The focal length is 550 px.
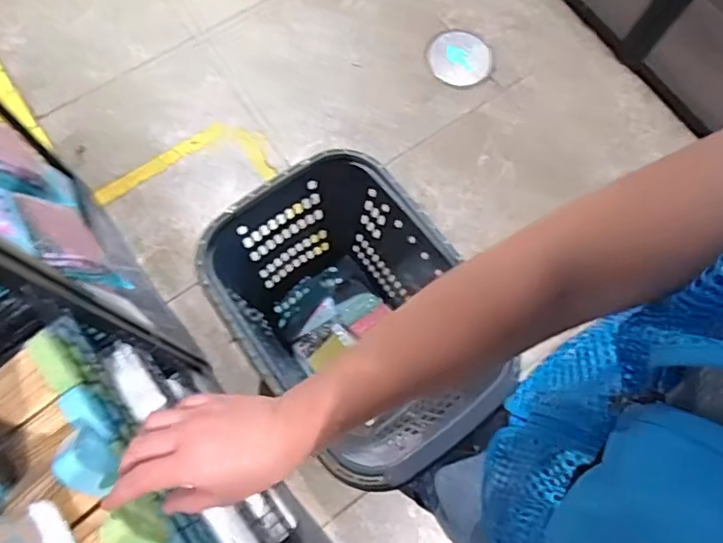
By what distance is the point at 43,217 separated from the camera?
0.660 m

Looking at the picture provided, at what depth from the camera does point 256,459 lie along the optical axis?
342mm

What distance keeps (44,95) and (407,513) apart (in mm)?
1424

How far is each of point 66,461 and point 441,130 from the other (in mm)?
1271

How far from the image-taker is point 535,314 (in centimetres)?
29.6

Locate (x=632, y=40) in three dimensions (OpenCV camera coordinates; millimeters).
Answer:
(723, -615, 1464)

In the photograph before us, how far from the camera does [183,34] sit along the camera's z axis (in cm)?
154.8

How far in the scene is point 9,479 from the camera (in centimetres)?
41.4

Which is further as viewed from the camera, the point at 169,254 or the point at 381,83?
the point at 381,83

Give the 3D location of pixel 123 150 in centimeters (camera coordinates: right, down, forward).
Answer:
(-62.8, -32.0, 144.9)

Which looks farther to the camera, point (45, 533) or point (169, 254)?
point (169, 254)

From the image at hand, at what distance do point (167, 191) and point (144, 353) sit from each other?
0.767m

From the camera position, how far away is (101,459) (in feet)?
1.283

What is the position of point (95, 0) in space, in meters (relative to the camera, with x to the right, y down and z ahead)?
(-0.799, -0.815, 1.652)

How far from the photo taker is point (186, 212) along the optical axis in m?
1.412

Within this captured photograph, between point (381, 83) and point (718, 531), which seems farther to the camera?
point (381, 83)

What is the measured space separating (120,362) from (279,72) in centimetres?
102.1

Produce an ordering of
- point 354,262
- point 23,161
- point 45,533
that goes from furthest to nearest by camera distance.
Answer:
1. point 354,262
2. point 23,161
3. point 45,533

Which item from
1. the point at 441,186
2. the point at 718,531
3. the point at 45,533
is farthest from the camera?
the point at 441,186

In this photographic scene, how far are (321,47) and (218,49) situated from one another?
11.33 inches

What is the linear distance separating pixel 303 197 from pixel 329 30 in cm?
80.0

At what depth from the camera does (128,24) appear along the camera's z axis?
5.248ft

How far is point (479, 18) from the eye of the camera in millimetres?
1643
